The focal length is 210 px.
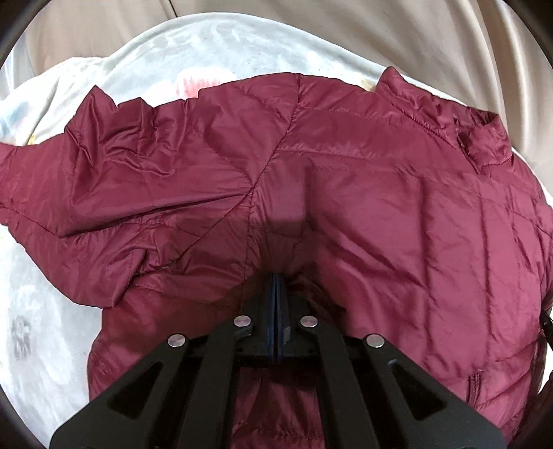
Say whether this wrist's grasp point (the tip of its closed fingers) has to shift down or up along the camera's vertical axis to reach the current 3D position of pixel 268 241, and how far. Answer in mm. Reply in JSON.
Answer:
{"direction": "up", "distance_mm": 26}

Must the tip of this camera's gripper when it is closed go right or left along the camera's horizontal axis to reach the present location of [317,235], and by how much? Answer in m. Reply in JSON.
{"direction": "right", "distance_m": 0.023}

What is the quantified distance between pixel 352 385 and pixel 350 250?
7.3 cm

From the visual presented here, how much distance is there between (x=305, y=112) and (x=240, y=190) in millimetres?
75

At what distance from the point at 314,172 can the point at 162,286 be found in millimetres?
111

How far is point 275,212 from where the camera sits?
0.388 ft

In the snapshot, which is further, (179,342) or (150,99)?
(150,99)

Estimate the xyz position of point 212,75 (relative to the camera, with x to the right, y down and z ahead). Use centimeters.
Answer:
(-5.8, -14.0, 15.6)

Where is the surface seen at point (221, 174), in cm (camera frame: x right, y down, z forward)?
(-3.2, -3.0, 12.1)

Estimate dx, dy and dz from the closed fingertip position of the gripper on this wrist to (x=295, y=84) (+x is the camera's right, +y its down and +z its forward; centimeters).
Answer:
(1.6, -14.5, 1.0)

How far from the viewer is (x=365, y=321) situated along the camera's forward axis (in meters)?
0.095

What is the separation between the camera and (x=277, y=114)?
5.23 inches

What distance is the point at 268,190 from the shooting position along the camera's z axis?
120 millimetres

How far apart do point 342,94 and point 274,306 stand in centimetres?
15.8

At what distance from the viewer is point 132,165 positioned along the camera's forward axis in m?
0.119

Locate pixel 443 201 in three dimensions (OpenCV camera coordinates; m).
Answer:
(0.116, -0.016, 0.113)

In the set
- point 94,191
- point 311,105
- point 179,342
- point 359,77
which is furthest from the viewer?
point 359,77

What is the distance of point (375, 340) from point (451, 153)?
0.553ft

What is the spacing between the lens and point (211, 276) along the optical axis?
0.111 meters

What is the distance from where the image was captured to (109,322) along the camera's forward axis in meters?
0.095

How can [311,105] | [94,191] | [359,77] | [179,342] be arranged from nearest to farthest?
[179,342]
[94,191]
[311,105]
[359,77]

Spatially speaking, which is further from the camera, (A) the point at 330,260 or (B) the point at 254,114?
(B) the point at 254,114

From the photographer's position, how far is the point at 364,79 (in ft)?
0.714

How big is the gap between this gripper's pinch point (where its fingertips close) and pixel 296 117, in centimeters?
11.1

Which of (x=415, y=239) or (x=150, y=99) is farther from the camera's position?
(x=150, y=99)

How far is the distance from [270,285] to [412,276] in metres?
0.081

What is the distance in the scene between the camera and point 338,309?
9.9 centimetres
